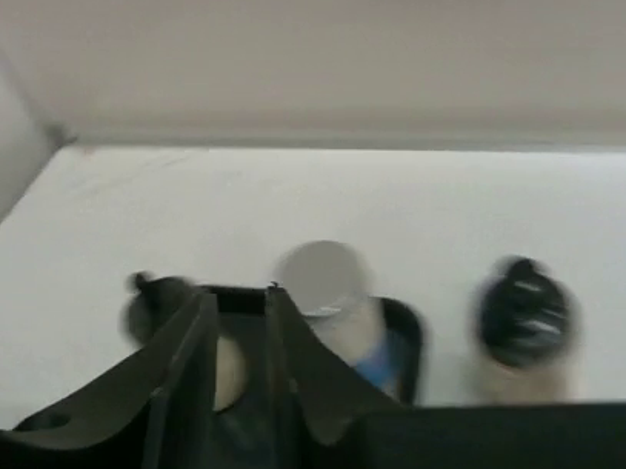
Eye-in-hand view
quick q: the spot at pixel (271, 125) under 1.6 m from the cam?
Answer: yes
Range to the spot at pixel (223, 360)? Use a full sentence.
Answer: The spot at pixel (223, 360) appears at a camera distance of 0.450 m.
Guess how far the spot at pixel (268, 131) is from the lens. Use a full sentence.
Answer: Seen from the camera, the spot at pixel (268, 131) lies at a depth of 0.743 m.
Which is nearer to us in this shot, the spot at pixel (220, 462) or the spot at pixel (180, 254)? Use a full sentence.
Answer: The nearer to the camera, of the spot at pixel (220, 462) and the spot at pixel (180, 254), is the spot at pixel (220, 462).
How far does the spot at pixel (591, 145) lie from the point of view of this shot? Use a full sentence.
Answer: The depth of the spot at pixel (591, 145) is 0.601 m.
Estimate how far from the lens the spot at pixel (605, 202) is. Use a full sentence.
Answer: The spot at pixel (605, 202) appears at a camera distance of 0.549 m.
